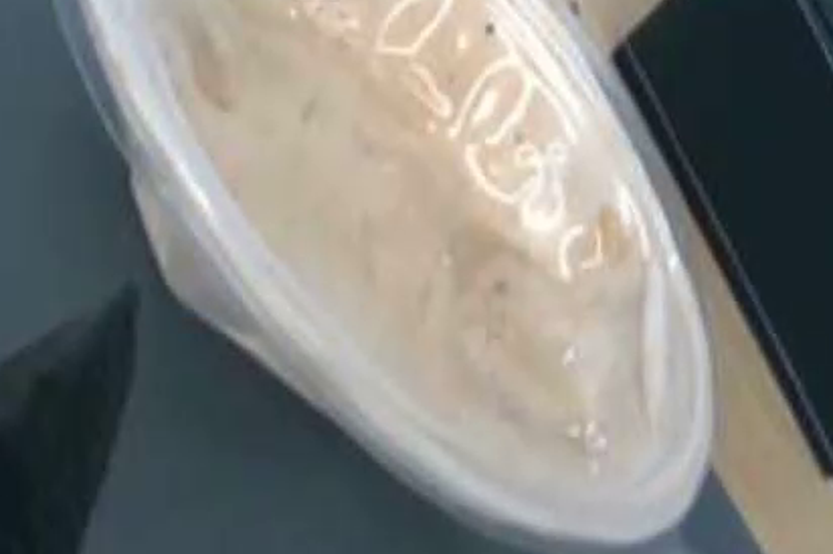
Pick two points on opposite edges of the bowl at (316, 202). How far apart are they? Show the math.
Physical span: about 14.8 cm
Edges: (162, 270), (603, 77)
Span in the image = sqrt((603 - 162)^2 + (270 - 77)^2) = 481 px
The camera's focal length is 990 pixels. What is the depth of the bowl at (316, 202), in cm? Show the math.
Distance = focal length * physical span / span in the image = 990 * 14.8 / 481 = 30.5 cm
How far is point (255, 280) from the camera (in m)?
0.203
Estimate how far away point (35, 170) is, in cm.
26.0
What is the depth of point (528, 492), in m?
0.236
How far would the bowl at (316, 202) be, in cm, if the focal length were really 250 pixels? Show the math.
Distance = focal length * physical span / span in the image = 250 * 14.8 / 481 = 7.7 cm
